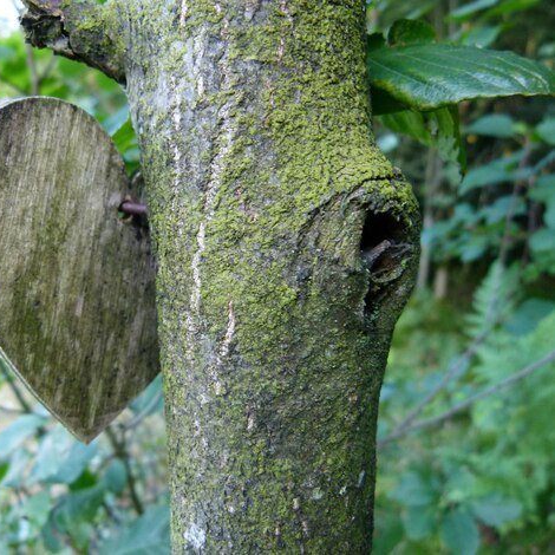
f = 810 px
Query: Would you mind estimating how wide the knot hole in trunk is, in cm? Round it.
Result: 2 centimeters
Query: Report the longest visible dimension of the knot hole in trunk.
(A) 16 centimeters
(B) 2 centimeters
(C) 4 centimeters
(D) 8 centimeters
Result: C
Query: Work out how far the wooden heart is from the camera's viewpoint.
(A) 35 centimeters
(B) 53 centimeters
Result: A
